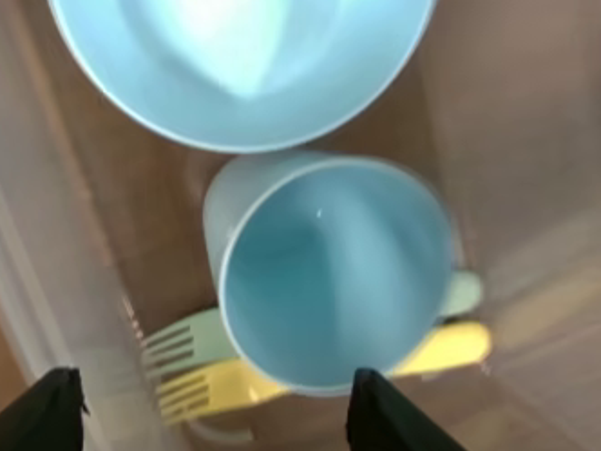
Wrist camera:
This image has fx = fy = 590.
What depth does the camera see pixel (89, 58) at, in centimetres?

around 17.2 cm

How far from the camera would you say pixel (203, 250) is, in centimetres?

around 26.2 cm

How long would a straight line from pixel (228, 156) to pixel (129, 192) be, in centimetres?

around 4.6 cm

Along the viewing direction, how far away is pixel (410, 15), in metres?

around 0.189 m

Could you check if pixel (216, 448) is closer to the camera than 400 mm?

yes

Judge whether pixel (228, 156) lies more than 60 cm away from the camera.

no

